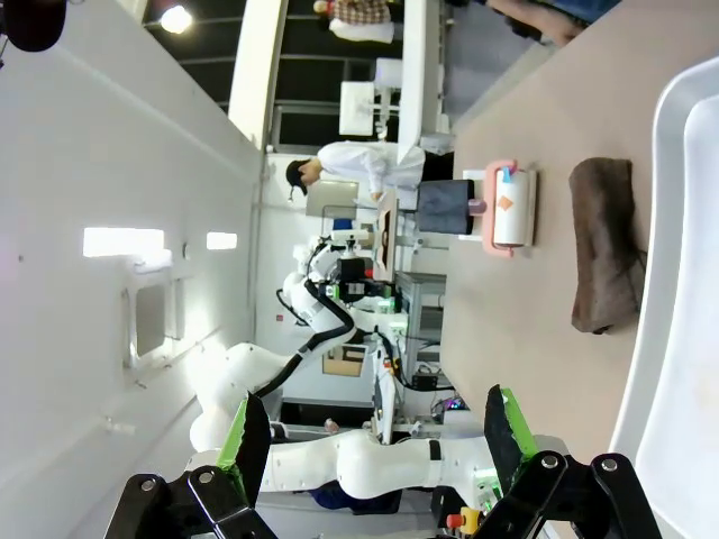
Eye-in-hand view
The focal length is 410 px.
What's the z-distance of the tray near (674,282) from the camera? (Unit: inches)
around 10.1 in

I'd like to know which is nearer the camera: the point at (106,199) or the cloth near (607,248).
the cloth near (607,248)

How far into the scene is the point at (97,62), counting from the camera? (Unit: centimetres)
around 182.1 cm

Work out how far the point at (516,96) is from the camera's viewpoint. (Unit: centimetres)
around 60.2 cm

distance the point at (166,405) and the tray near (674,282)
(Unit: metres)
around 3.514 m

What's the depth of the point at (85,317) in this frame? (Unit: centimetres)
around 202.8 cm

